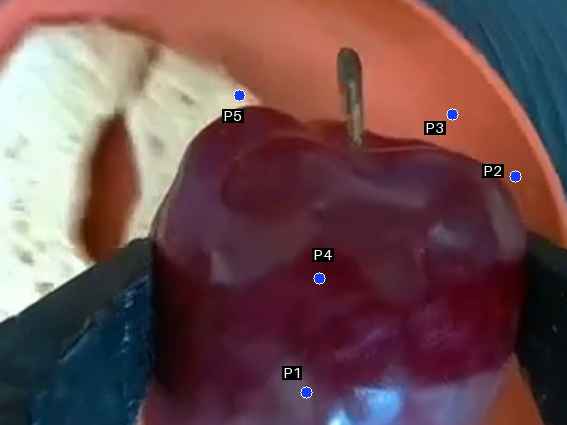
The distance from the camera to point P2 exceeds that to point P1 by 5.9 cm.
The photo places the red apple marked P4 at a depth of 8.0 cm.
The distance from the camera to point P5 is 16.6 cm.
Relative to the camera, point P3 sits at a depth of 15.0 cm.
